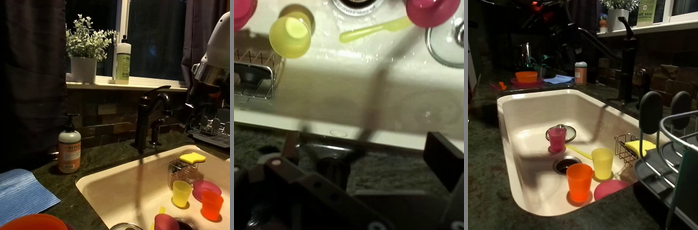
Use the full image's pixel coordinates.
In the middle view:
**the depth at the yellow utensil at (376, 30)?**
approx. 482 millimeters

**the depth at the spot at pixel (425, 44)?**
approx. 494 millimeters

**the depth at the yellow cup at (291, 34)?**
approx. 482 millimeters

